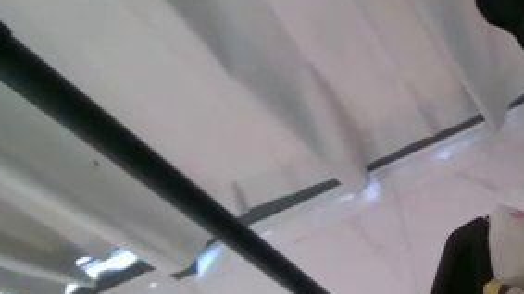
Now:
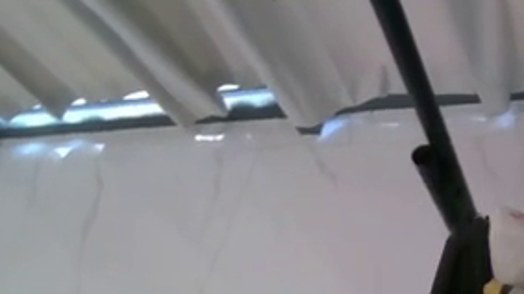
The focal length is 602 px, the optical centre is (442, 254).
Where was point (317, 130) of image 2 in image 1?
[193, 269]
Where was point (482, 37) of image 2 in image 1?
[318, 126]
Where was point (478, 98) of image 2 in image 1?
[337, 181]
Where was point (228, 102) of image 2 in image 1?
[92, 273]
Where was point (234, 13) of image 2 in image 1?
[59, 193]
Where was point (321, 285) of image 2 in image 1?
out of view
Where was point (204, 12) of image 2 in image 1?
[27, 201]
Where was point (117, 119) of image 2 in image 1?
out of view
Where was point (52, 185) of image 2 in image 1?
out of view
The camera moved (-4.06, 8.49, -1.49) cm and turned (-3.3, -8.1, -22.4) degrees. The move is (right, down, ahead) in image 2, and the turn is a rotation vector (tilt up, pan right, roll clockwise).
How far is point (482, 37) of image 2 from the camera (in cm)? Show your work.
In image 1: (318, 126)
Lens distortion: small
Without the rotation = (318, 126) rotated by (3.3, 8.1, 22.4) degrees = (466, 70)
Shift in y = 70 - 37 = 33 px
Pixels from centre = 70 - 254 = -184 px
Depth = (focal length · move down - pixels from centre · move ahead) / shift = (602 · 8.49 - (-184) · (-1.49)) / 33 = (5110.98 - 274.16) / 33 = 4836.82 / 33 = 146.6 cm
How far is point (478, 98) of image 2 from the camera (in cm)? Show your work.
In image 1: (337, 181)
Lens distortion: small
Without the rotation = (337, 181) rotated by (3.3, 8.1, 22.4) degrees = (463, 129)
Shift in y = 129 - 98 = 31 px
Pixels from centre = 129 - 254 = -125 px
Depth = (focal length · move down - pixels from centre · move ahead) / shift = (602 · 8.49 - (-125) · (-1.49)) / 31 = (5110.98 - 186.25) / 31 = 4924.73 / 31 = 158.9 cm
